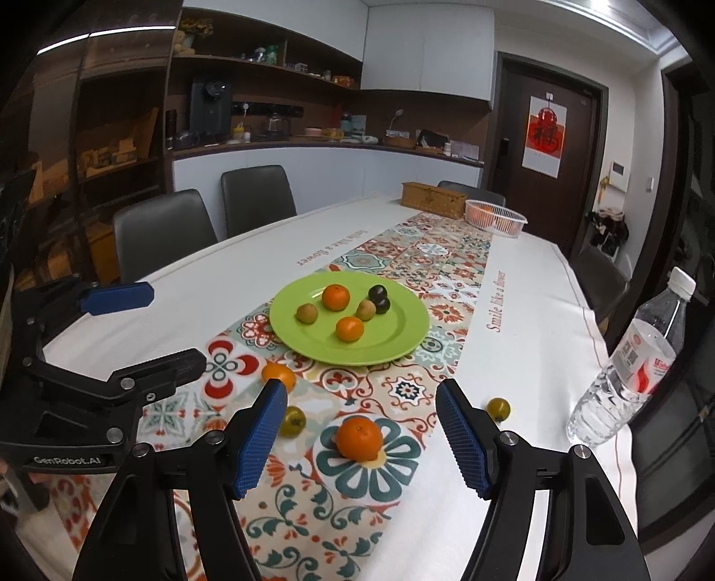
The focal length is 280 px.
**Question:** How far is the orange at pixel (359, 439) from where the picture was taken? Answer in a sentence.
**Answer:** From the viewpoint of this photo, the orange at pixel (359, 439) is 204 mm away.

**Question:** How far is point (342, 295) from where the picture was taken? Answer in a sentence.
**Answer:** From the viewpoint of this photo, point (342, 295) is 386 mm away.

**Question:** How far is point (340, 86) from where the picture was taken? Answer in a sentence.
**Answer:** From the viewpoint of this photo, point (340, 86) is 1608 mm away.

**Question:** How far is point (359, 460) from where the picture was taken? Answer in a sentence.
**Answer:** From the viewpoint of this photo, point (359, 460) is 206 mm away.

